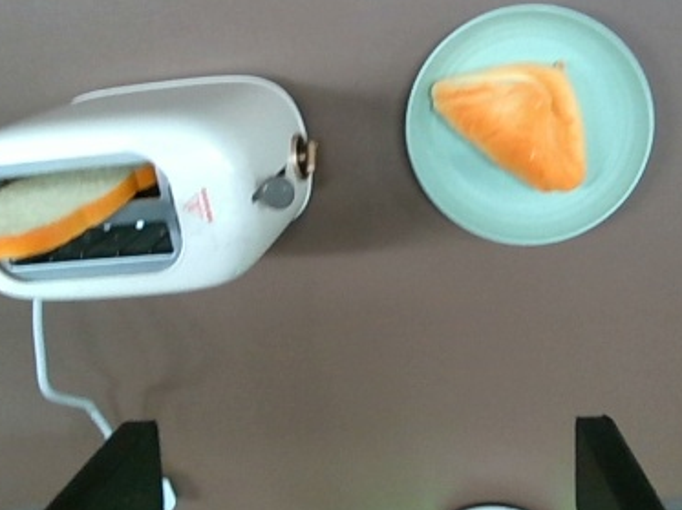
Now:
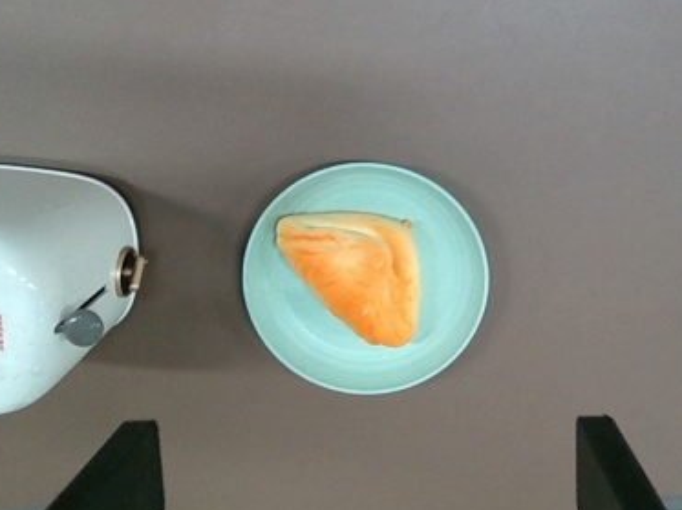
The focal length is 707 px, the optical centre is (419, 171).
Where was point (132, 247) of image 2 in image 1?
[302, 135]
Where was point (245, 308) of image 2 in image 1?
[415, 177]
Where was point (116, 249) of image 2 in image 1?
[288, 135]
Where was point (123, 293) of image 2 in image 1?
[302, 176]
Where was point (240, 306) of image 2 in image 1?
[409, 178]
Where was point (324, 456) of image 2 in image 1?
[513, 315]
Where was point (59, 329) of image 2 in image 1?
[256, 198]
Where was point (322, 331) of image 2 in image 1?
[492, 190]
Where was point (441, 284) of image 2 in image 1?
[603, 122]
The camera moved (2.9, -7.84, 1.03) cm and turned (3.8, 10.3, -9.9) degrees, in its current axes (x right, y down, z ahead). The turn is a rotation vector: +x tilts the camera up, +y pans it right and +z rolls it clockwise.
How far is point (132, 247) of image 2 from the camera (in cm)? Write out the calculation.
In image 1: (302, 135)
Lens distortion: small
Corrected for the turn = (302, 135) rotated by (-3.8, -10.3, 9.9) degrees = (171, 149)
Shift in y = 149 - 247 = -98 px
Pixels from centre = 149 - 171 = -22 px
Depth = (focal length * move down - pixels from centre * move ahead) / shift = (707 * (-7.84) - (-22) * 1.03) / (-98) = (-5542.88 - (-22.66)) / (-98) = -5520.22 / (-98) = 56.3 cm
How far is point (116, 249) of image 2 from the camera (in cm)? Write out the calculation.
In image 1: (288, 135)
Lens distortion: small
Corrected for the turn = (288, 135) rotated by (-3.8, -10.3, 9.9) degrees = (156, 147)
Shift in y = 147 - 249 = -102 px
Pixels from centre = 147 - 171 = -24 px
Depth = (focal length * move down - pixels from centre * move ahead) / shift = (707 * (-7.84) - (-24) * 1.03) / (-102) = (-5542.88 - (-24.72)) / (-102) = -5518.16 / (-102) = 54.1 cm
